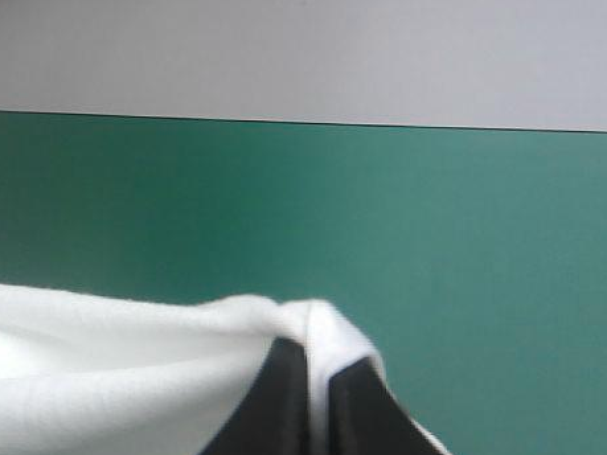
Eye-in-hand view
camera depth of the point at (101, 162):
65.6 cm.
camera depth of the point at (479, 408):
49.4 cm.
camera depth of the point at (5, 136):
68.6 cm.
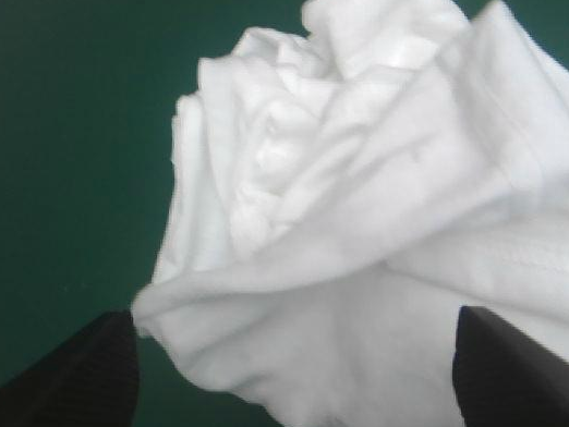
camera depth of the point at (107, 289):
26.9 cm.
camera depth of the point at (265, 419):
21.8 cm.
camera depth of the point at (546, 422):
8.3 cm.
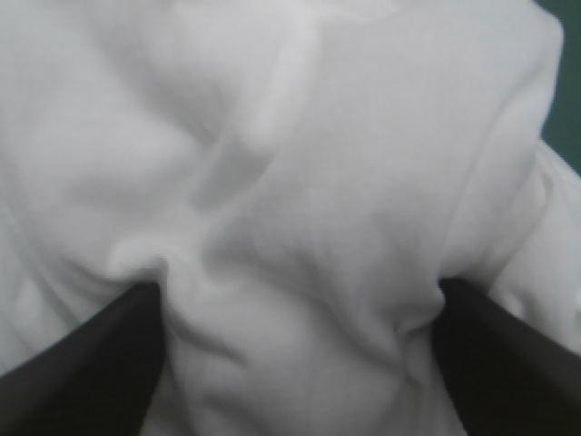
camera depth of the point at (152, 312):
11.2 cm.
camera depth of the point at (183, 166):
11.5 cm.
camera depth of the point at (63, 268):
11.6 cm.
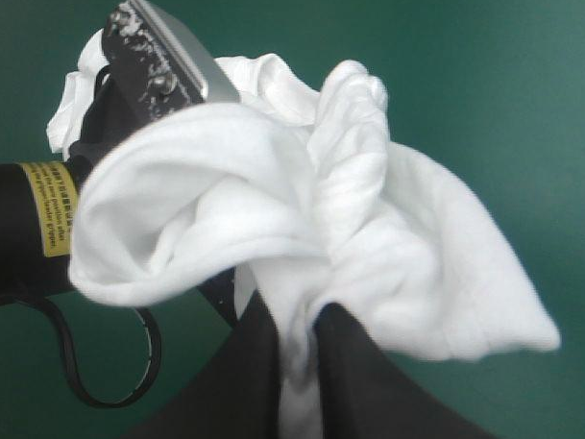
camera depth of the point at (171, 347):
35.2 cm.
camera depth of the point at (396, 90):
28.2 cm.
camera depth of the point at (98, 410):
38.5 cm.
